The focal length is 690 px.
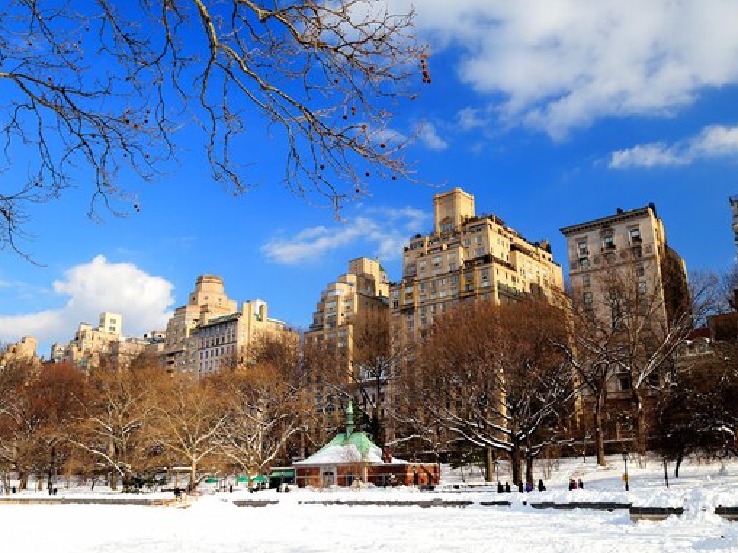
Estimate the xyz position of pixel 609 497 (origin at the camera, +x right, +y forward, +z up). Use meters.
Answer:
(8.33, 23.64, -7.65)

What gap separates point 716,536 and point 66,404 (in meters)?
67.2

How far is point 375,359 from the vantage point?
66.7m

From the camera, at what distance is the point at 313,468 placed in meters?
49.0

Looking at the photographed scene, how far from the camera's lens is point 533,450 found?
4331cm

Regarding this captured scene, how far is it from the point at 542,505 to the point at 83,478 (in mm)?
55777

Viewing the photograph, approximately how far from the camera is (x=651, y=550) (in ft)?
37.2

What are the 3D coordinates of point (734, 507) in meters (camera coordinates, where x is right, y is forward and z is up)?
(8.90, 16.56, -5.63)

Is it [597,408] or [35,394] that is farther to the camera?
[35,394]

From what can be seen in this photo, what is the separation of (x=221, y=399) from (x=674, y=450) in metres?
34.4

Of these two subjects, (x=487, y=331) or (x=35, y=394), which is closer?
(x=487, y=331)

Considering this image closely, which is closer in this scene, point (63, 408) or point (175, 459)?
point (175, 459)

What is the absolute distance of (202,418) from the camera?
4969 centimetres

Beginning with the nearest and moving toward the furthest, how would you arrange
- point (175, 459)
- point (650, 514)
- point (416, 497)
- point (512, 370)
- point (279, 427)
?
point (650, 514), point (416, 497), point (512, 370), point (175, 459), point (279, 427)

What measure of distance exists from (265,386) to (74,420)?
16.0 metres

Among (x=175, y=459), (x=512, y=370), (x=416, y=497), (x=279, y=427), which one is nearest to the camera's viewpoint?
(x=416, y=497)

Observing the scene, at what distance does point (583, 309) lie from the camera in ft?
180

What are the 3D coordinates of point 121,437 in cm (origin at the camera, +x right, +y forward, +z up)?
(-1845, 5186, -1204)

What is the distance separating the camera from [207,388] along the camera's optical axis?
187 ft

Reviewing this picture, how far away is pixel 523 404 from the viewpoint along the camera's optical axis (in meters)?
44.5

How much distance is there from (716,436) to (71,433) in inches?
1839

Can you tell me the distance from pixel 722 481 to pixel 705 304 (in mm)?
21554

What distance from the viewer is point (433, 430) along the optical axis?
5345 centimetres
